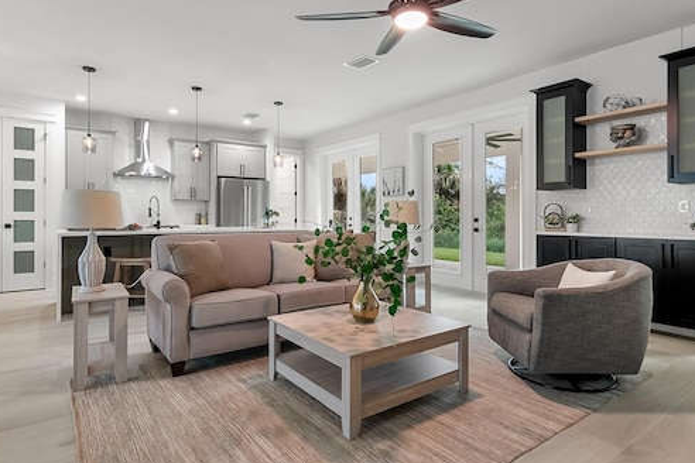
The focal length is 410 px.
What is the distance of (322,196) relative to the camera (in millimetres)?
8716

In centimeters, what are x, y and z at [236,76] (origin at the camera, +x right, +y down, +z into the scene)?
(-135, -188, 489)

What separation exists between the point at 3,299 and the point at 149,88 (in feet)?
10.7

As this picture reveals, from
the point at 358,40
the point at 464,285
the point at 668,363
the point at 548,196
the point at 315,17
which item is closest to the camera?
the point at 315,17

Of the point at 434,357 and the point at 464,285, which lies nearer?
the point at 434,357

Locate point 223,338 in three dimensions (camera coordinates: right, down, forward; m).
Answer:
(-0.87, 0.74, 2.88)

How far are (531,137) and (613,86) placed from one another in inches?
37.4

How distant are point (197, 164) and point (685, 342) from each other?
23.1 ft

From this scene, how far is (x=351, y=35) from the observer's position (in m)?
3.80

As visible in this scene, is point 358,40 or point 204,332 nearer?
point 204,332

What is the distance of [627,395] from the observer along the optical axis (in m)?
2.54

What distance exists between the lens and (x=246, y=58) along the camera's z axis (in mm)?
4313

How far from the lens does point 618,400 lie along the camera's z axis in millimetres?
2480

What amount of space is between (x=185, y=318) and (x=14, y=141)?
5.00 meters

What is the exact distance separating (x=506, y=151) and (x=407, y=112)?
1784mm

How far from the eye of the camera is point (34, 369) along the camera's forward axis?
9.21 feet

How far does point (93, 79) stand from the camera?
16.2ft

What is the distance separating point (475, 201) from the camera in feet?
19.0

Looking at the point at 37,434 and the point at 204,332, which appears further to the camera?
the point at 204,332

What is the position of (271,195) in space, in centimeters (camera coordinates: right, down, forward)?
(-153, -73, 822)

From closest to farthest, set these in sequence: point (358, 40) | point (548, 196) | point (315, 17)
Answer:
point (315, 17)
point (358, 40)
point (548, 196)

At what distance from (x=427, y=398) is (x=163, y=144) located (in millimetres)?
6541

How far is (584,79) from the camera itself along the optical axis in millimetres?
4475
